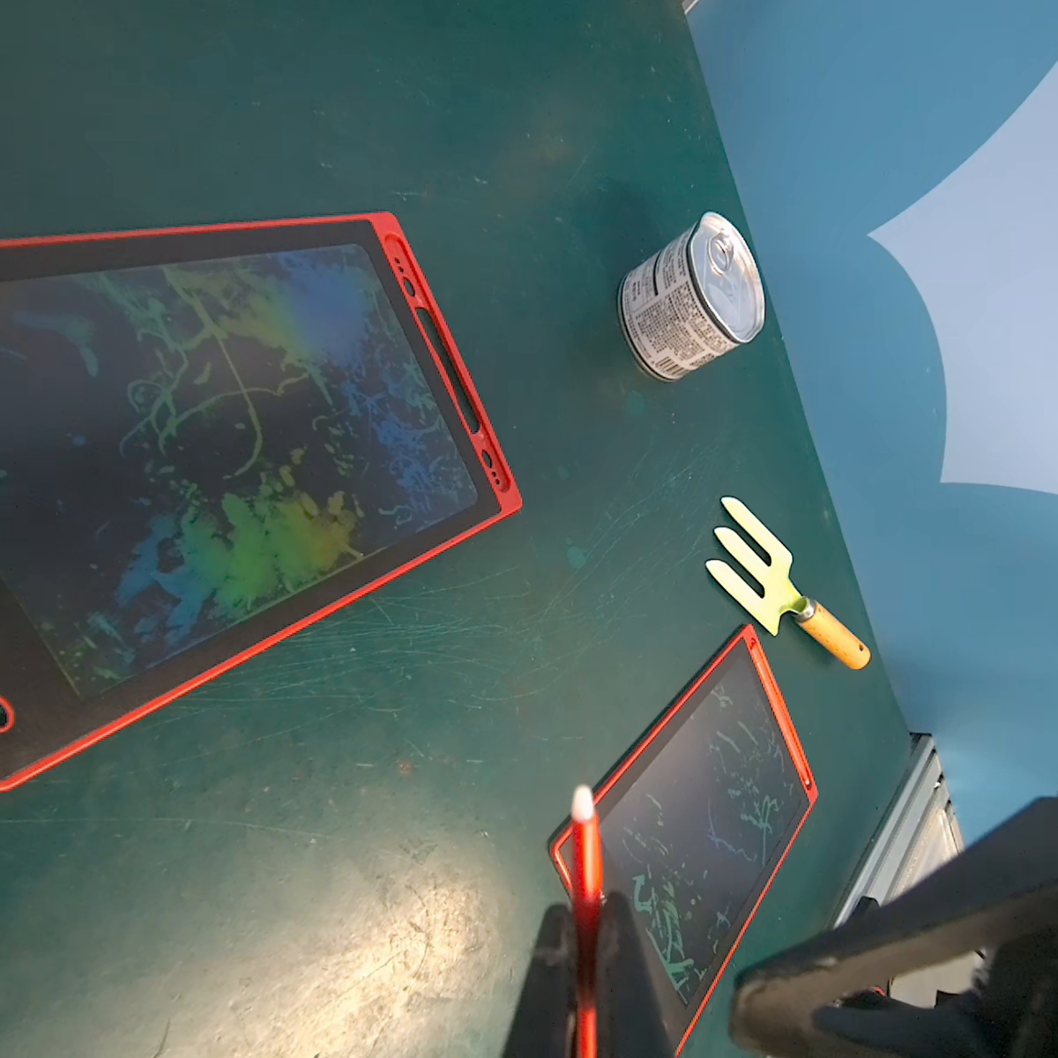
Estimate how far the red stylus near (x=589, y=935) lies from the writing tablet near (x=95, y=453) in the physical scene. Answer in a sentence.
The vector from the writing tablet near (x=95, y=453) to the red stylus near (x=589, y=935) has a length of 210 millimeters.
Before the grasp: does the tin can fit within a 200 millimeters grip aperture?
yes
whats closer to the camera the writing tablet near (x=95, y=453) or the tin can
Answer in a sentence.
The writing tablet near (x=95, y=453) and the tin can differ in depth, and the closer of them is the writing tablet.
